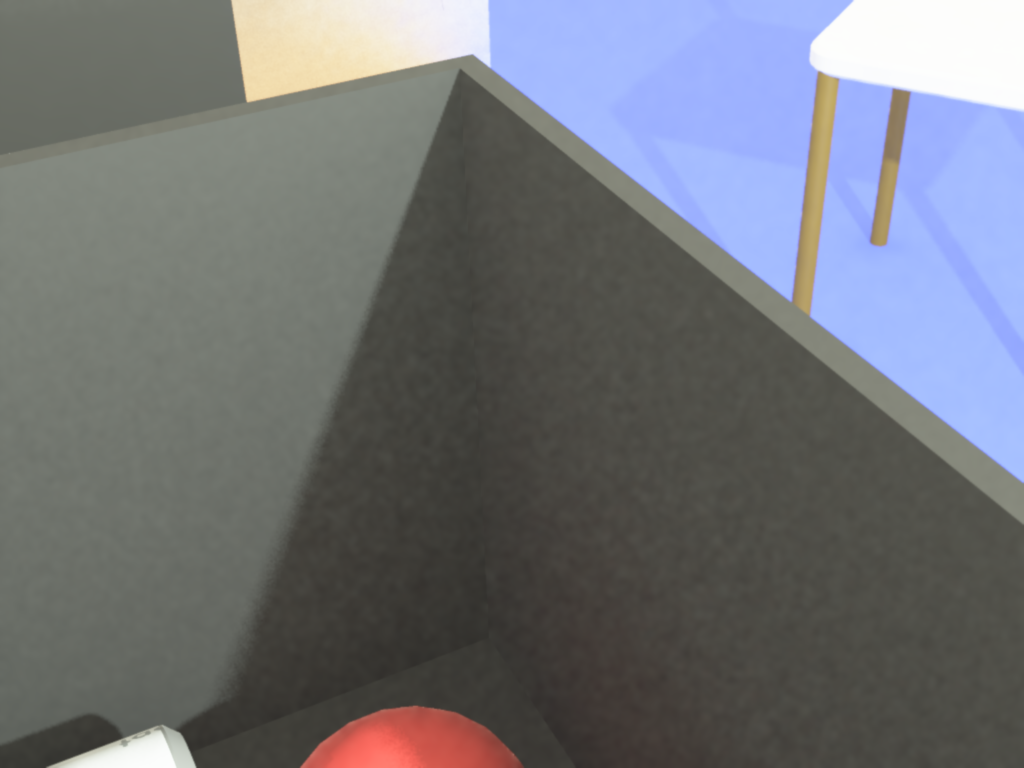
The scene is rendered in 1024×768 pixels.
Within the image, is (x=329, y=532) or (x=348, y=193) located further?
(x=329, y=532)

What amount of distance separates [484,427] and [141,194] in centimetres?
13.6

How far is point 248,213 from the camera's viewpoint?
35.3 cm

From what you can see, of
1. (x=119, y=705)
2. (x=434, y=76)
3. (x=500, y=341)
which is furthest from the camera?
(x=119, y=705)

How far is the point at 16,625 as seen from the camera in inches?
15.25

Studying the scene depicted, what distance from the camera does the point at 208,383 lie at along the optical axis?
37.4 cm

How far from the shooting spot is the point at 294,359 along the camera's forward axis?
1.258 feet

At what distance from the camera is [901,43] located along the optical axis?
1611 millimetres

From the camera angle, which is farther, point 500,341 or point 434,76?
point 500,341

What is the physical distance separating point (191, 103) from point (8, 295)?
5.07 inches

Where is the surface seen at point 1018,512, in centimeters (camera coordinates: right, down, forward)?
(7.9, 2.0, 20.9)

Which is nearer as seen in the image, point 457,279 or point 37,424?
point 37,424

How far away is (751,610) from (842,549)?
4.6 centimetres

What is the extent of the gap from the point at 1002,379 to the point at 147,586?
5.341 ft

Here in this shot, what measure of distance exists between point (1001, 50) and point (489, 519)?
1.35 m

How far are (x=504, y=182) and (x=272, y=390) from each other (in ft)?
0.30

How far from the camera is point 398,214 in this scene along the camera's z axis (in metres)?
0.37

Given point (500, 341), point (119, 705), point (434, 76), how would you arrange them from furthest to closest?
point (119, 705), point (500, 341), point (434, 76)

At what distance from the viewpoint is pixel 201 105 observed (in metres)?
0.44

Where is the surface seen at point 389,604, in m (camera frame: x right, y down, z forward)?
(-0.041, 0.074, 0.453)

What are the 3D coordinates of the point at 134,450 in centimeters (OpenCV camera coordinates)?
(-10.5, 1.9, 37.5)

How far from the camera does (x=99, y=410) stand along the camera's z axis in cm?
36.3

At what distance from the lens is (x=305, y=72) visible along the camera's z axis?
84.9 cm
